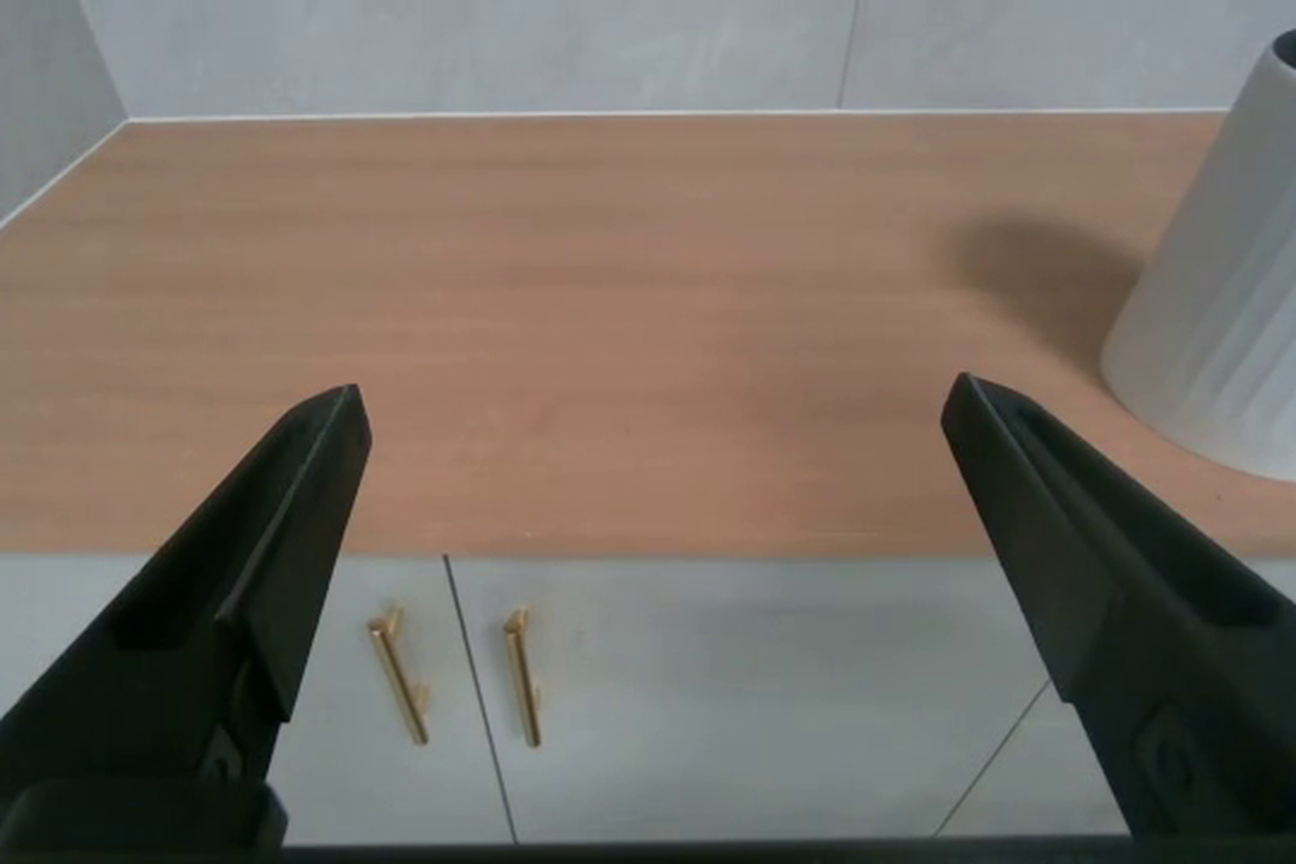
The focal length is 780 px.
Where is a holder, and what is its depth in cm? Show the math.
Position in the image: (1273, 265)
Edges: (1237, 97), (1237, 469)
Size in the image = 469 − 97 = 372 px
Real size ≈ 20.6 cm
Depth = focal length × real size ÷ size in the image = 780 × 20.6 ÷ 372 = 43.2 cm
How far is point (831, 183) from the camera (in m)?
0.728
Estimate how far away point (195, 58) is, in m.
0.807
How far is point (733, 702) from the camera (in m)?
0.574
